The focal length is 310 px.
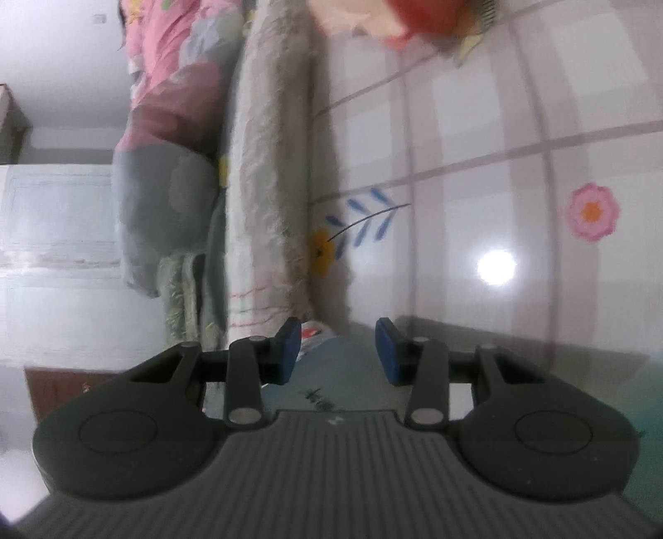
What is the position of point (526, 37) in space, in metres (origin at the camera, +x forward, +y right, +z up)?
(0.087, 0.081, 0.095)

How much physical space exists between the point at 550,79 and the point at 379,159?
0.097 metres

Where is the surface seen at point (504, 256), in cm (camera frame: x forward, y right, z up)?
(10.2, 6.1, 0.1)

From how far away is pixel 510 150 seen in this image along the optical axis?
100 millimetres

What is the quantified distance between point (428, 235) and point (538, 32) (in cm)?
10.8

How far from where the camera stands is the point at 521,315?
0.310 ft

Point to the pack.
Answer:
[331,369]

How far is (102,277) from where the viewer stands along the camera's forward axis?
221.7 centimetres

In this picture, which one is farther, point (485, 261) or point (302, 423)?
point (485, 261)

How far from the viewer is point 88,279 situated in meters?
2.134

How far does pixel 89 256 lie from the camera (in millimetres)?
2145

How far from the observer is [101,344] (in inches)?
85.01

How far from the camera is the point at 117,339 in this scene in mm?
2254

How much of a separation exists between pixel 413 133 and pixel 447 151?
23 mm

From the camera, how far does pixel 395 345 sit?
95 millimetres

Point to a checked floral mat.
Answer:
[497,166]

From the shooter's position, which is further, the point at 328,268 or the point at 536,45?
the point at 328,268

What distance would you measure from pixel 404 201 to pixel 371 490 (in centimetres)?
12.4

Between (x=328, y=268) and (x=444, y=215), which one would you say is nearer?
(x=444, y=215)
